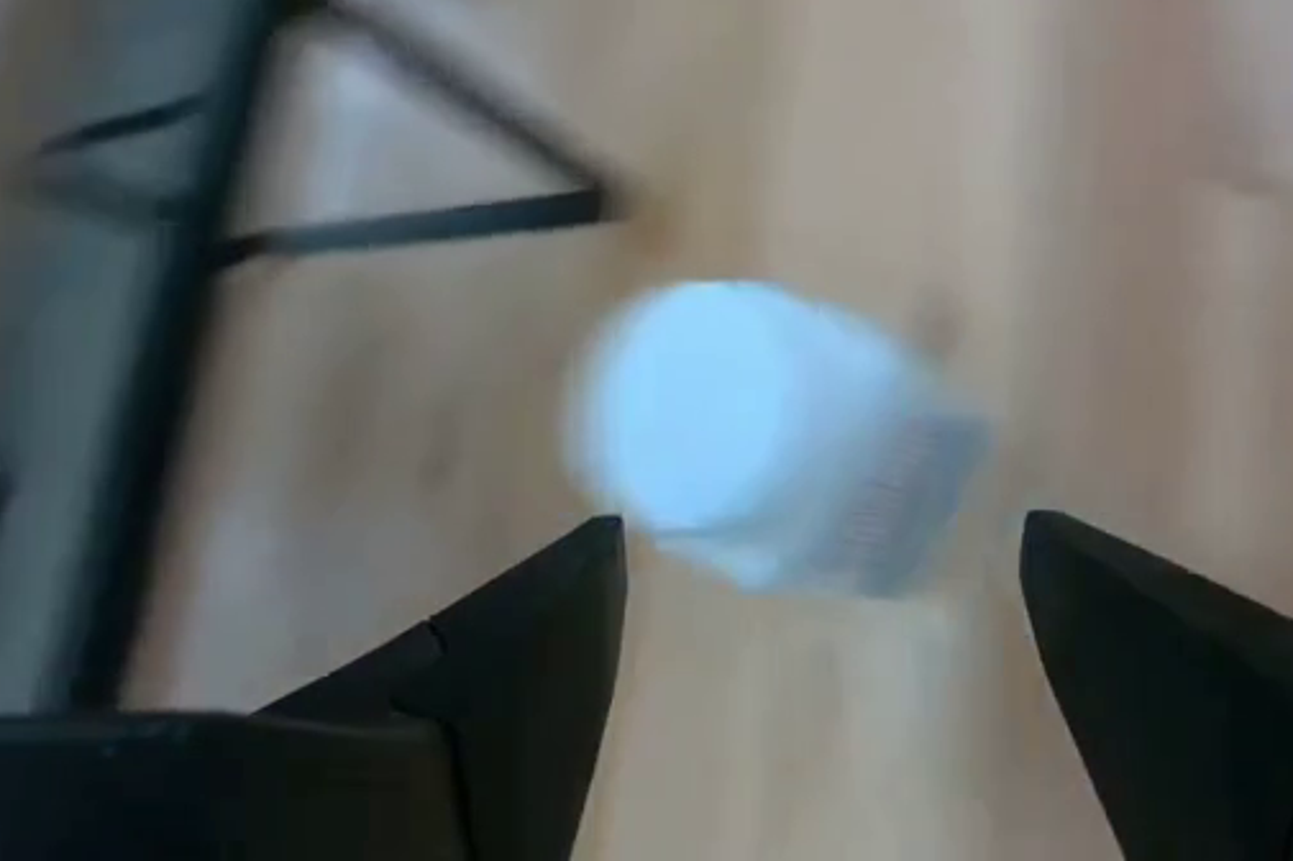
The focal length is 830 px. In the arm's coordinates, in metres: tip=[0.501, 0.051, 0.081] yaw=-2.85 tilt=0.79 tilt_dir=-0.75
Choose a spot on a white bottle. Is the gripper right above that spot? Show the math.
White bottle: at (774, 442)
Spot straight below the gripper: (967, 600)
Offset right in the image ≈ -0.004 m
Offset up in the image ≈ 0.014 m
Image right, in the arm's axes = (cos(yaw), sin(yaw)) = (cos(-2.85), sin(-2.85)) = (-0.958, -0.287)
Image up, in the arm's axes = (-sin(yaw), cos(yaw)) = (0.287, -0.958)
Move = offset right * image right + offset up * image up = -0.004 * (-0.958, -0.287) + 0.014 * (0.287, -0.958) = (0.008, -0.012) m
New position = tip + move = (0.501, 0.051) + (0.008, -0.012) = (0.509, 0.039) m
Distance to move = sqrt(0.008^2 + (-0.012)^2) = 0.014 m
Lined up (within 0.02 m)? 0.014 < 0.02, so yes
